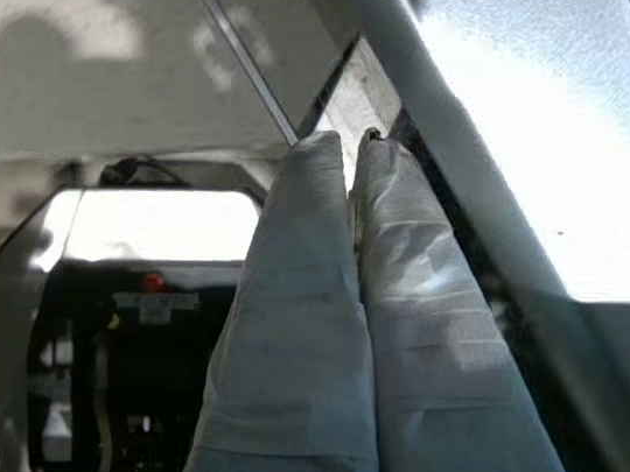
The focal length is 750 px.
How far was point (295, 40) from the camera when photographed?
374 millimetres

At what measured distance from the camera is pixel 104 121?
1.216 ft

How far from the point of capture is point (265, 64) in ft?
1.229

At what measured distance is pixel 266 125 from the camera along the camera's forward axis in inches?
14.86
